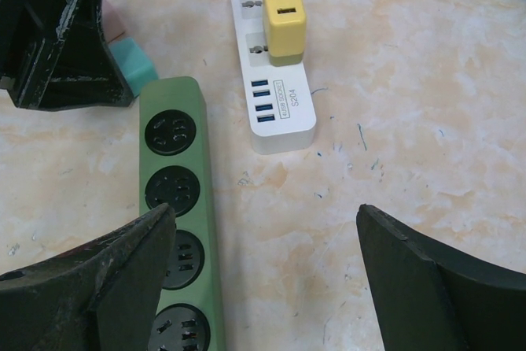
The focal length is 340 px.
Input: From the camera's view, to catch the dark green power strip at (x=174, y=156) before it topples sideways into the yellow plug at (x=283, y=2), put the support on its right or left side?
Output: right
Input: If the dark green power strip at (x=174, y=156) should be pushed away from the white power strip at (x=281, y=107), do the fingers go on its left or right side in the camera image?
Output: right
